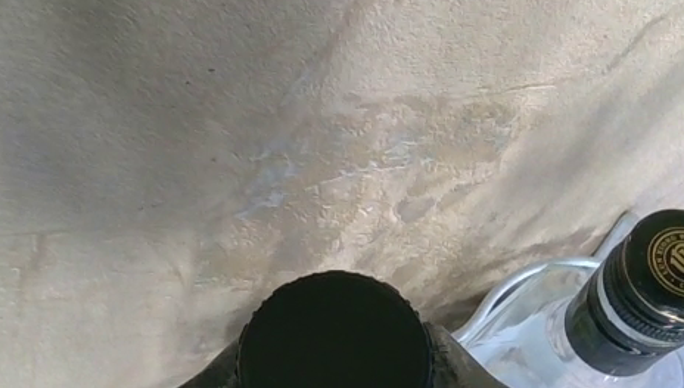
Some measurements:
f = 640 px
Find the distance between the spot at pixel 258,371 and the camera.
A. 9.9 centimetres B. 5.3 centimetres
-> A
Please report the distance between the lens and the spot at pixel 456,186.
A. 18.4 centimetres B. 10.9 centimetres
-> A
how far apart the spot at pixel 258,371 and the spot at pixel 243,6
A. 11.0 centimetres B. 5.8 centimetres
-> B
